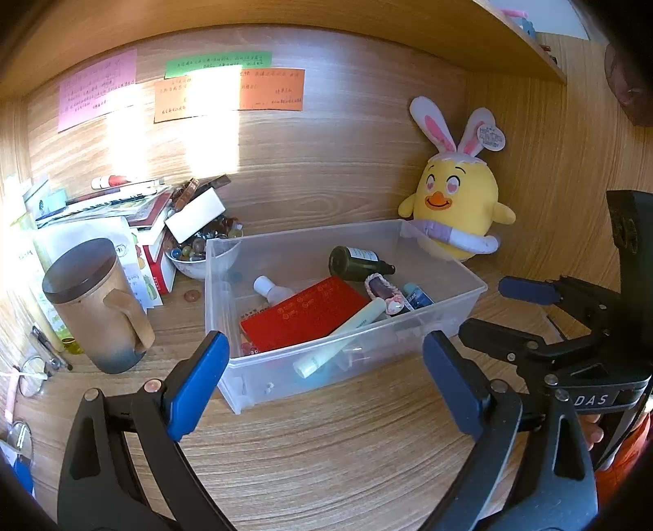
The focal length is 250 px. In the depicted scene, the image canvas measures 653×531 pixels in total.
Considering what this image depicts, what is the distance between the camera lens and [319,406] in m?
0.187

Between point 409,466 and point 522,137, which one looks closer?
point 409,466

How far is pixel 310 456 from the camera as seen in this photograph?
0.488ft

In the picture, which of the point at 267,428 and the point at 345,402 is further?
the point at 345,402

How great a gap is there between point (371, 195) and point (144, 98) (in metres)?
0.393

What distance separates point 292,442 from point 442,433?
0.412 ft

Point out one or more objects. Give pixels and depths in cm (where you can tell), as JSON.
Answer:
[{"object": "pale green tube", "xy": [348, 325]}, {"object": "dark green spray bottle", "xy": [359, 261], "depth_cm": 29.1}, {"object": "clear plastic bin", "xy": [229, 310]}, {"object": "red booklet", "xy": [306, 312], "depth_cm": 23.5}, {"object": "brown lidded mug", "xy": [94, 302]}]

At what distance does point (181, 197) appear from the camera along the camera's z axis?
0.239m

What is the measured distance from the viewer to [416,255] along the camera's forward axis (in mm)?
317

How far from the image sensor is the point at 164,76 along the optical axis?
0.204 m

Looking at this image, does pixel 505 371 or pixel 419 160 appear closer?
pixel 505 371

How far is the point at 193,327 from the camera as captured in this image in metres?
0.243

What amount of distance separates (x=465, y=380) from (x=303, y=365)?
117mm

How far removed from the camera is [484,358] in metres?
0.228

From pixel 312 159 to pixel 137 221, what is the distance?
25.5cm

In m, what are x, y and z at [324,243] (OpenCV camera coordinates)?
(-0.003, -0.025, 0.305)

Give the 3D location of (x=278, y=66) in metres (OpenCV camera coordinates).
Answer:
(-0.065, -0.264, 0.255)

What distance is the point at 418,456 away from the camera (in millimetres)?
146
